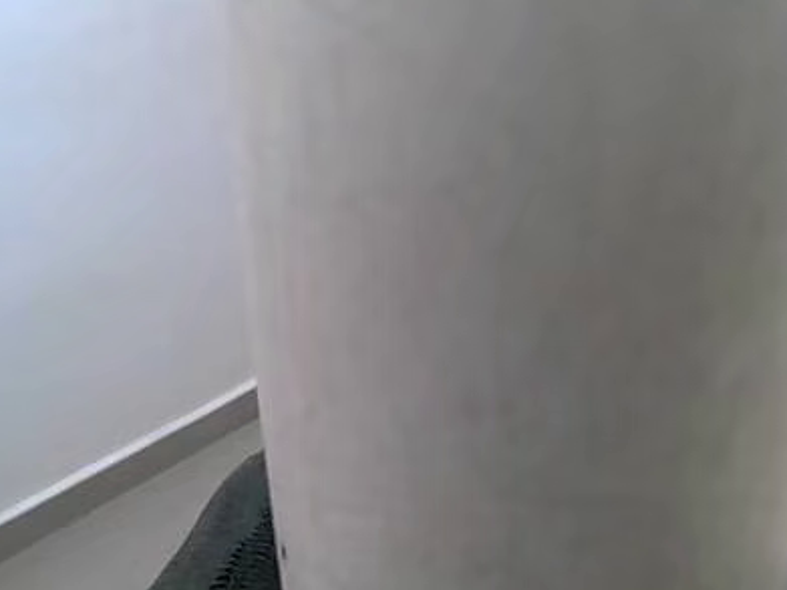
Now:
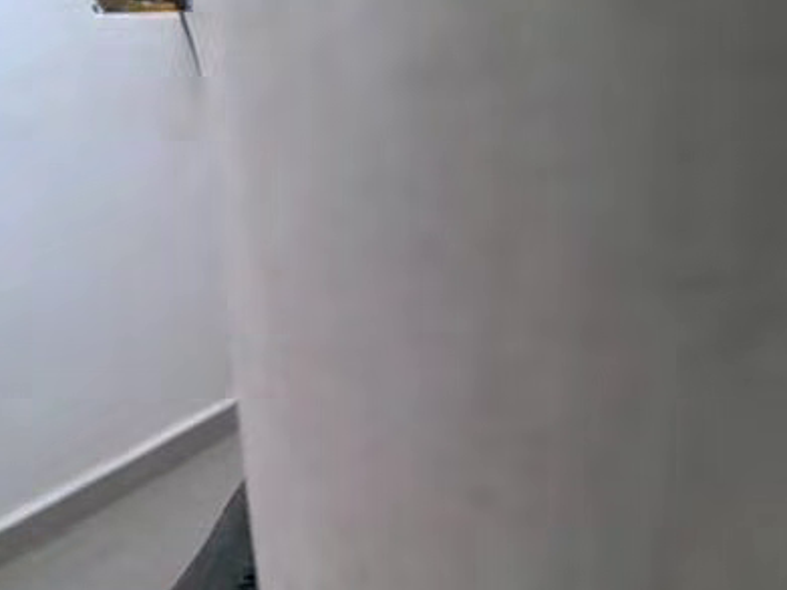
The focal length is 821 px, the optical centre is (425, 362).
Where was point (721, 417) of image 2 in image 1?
out of view
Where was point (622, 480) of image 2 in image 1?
out of view
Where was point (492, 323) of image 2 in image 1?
out of view
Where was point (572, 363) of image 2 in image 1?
out of view
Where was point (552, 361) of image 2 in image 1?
out of view
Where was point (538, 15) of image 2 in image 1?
out of view
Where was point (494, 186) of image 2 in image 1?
out of view
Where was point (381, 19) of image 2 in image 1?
out of view
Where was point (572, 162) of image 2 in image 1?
out of view
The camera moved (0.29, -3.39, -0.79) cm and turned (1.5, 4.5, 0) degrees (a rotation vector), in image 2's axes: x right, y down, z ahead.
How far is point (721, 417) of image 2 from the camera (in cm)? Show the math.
In image 1: out of view, so can't triangulate
Depth ~ 5.0 cm
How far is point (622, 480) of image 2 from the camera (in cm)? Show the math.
In image 1: out of view, so can't triangulate
Depth ~ 5.1 cm
